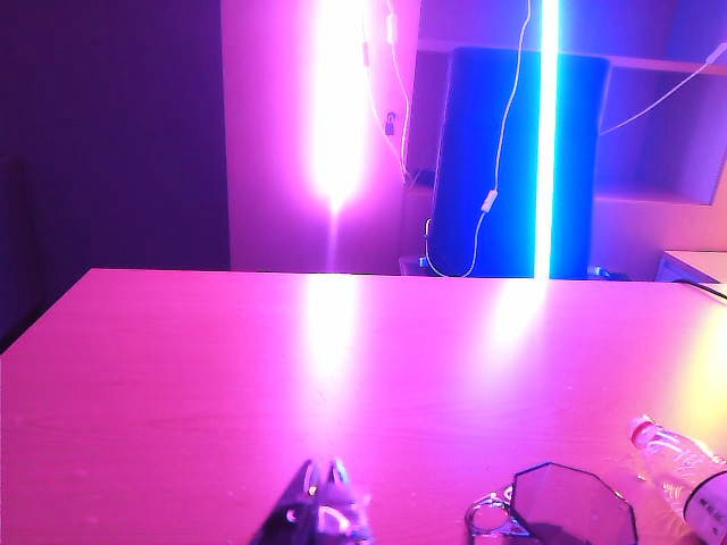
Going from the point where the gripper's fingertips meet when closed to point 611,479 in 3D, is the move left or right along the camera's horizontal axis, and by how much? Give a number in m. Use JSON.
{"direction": "right", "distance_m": 0.241}

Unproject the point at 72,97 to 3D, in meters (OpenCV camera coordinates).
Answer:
(-0.971, -0.571, 1.671)

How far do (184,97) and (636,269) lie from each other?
1.544m

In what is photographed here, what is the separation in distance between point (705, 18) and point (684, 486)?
1625 millimetres

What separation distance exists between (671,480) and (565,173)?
3.172 feet

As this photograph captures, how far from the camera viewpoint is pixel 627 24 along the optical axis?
1669 millimetres

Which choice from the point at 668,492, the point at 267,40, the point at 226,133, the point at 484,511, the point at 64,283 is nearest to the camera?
the point at 484,511

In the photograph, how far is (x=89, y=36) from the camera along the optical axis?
1.596 meters

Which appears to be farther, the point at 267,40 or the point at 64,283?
the point at 64,283

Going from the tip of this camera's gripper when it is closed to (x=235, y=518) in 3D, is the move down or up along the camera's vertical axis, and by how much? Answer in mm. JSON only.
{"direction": "down", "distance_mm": 166}

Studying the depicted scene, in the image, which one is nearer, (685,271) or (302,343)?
(302,343)

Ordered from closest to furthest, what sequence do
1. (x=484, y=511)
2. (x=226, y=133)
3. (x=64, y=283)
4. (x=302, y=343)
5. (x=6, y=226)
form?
(x=484, y=511) < (x=302, y=343) < (x=226, y=133) < (x=6, y=226) < (x=64, y=283)

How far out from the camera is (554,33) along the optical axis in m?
1.258

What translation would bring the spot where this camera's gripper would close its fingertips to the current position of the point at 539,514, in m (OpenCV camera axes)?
(0.116, 0.118, 0.240)

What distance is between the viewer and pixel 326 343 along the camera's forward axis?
706 millimetres

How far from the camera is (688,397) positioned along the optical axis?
0.642 m

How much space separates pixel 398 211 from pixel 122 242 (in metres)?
1.028

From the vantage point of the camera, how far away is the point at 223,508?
0.442 metres

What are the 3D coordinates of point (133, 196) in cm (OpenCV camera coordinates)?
(-82.5, -26.5, 178.2)

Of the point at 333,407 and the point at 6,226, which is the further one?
the point at 6,226

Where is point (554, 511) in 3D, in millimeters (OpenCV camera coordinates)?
(120, 157, 341)

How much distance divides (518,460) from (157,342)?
46.9cm

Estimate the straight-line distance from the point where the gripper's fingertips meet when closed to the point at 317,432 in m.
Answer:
0.463

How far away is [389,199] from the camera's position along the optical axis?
1498 millimetres

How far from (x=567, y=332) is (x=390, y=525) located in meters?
0.465

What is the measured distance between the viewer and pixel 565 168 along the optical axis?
51.60 inches

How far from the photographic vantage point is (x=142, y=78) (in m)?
1.630
